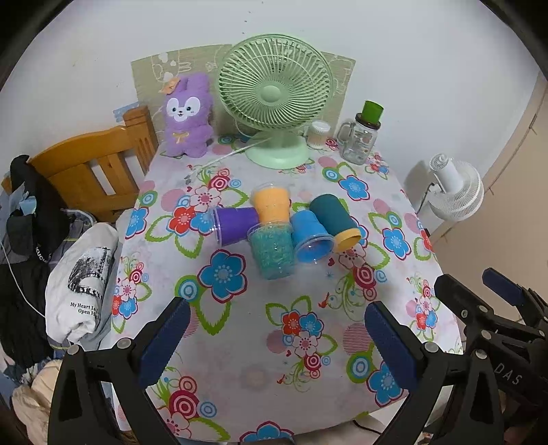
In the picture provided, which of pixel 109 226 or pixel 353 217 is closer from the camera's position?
pixel 353 217

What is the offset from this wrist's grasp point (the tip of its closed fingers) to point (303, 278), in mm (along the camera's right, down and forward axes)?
(49, 34, 233)

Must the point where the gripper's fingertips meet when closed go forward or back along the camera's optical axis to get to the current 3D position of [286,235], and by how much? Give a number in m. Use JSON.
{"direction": "forward", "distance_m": 0.202}

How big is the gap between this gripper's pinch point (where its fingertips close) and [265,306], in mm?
214

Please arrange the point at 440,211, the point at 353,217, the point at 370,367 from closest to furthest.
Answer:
1. the point at 370,367
2. the point at 353,217
3. the point at 440,211

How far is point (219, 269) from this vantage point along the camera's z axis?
35.5 centimetres

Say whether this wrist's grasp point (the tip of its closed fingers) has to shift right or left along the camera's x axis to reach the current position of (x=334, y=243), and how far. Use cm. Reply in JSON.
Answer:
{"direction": "right", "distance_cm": 9.8}

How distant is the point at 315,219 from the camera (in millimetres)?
367

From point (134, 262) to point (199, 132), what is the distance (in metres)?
0.344

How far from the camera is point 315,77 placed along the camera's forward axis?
273 millimetres

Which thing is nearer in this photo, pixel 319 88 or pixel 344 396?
pixel 344 396

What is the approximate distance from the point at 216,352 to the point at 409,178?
1022mm

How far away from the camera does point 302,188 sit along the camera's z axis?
1.570ft

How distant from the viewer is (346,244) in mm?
385

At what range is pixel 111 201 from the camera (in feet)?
2.097

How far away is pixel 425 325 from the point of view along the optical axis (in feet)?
1.066

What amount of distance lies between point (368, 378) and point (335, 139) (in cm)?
66.6

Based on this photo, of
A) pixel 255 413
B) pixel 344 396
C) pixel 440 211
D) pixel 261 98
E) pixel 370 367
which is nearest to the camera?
pixel 255 413

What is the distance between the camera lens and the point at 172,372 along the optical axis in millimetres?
250

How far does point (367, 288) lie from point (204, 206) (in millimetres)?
366

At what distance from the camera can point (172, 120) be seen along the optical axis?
417 mm

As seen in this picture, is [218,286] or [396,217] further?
[396,217]

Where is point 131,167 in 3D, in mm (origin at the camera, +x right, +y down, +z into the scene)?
(-508, -251, 578)

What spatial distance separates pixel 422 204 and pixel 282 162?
2.166 feet

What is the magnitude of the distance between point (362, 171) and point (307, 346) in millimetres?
481

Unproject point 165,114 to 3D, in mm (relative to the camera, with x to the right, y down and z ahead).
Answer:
(-284, -319, 415)

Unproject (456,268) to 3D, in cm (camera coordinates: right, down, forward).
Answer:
(124.0, 20.3, 104.5)
